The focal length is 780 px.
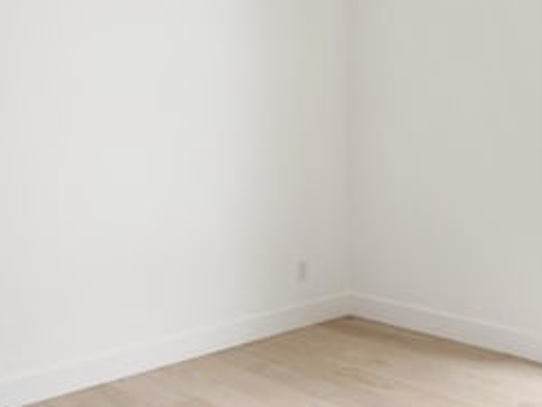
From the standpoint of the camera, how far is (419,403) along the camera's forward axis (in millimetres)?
3488

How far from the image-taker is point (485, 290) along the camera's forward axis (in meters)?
4.17

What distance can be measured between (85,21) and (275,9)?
1.17 metres

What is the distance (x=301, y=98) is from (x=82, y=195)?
1.46 metres

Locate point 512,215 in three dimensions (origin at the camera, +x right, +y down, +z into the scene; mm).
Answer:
(1257, 66, 4000)

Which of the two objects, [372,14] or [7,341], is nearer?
[7,341]

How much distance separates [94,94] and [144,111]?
28cm

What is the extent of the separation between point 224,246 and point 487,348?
150cm

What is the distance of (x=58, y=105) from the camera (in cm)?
366

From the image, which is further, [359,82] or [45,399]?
[359,82]

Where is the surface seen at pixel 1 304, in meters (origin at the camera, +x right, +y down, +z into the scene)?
(-1.12, 0.41, 3.59)

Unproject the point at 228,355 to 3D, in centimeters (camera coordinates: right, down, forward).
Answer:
(-20, 77, 425)

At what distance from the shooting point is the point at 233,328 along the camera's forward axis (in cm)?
439

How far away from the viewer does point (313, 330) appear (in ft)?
15.2

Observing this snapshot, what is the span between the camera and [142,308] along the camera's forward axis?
4.03 meters

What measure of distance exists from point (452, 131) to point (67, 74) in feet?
6.60

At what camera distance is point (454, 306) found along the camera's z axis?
4338 millimetres

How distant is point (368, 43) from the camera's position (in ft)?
15.4

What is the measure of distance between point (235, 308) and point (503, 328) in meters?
1.43

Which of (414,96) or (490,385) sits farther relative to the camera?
(414,96)

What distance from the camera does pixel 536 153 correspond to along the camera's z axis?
384cm
